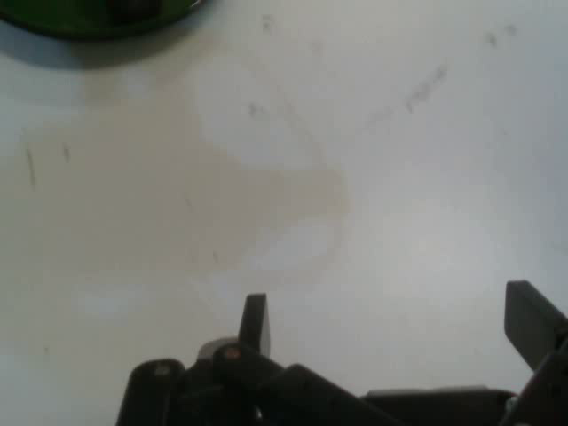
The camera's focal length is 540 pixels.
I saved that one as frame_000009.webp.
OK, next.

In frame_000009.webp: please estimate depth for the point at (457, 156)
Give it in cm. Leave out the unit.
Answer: 39.4
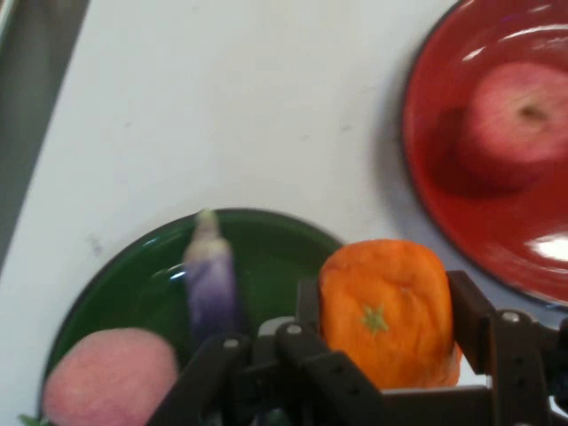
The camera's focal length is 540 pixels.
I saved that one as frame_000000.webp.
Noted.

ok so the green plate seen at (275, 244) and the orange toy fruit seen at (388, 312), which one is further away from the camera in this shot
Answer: green plate
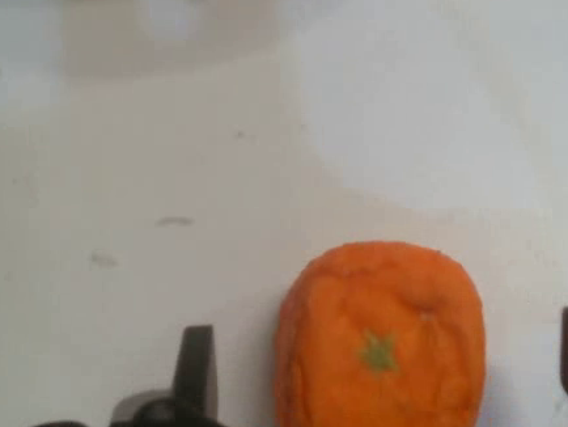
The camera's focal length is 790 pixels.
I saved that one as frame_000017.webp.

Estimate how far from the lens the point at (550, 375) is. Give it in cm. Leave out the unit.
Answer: 23.1
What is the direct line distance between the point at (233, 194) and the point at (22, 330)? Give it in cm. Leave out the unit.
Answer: 7.6
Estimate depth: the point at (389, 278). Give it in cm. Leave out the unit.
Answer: 18.0
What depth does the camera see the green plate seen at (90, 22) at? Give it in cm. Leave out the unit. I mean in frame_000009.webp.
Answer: 38.7
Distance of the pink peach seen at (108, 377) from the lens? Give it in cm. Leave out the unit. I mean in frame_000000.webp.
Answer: 29.0
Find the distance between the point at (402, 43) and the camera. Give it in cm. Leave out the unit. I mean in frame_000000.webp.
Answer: 39.8
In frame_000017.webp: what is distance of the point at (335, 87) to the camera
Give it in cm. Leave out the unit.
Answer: 25.5
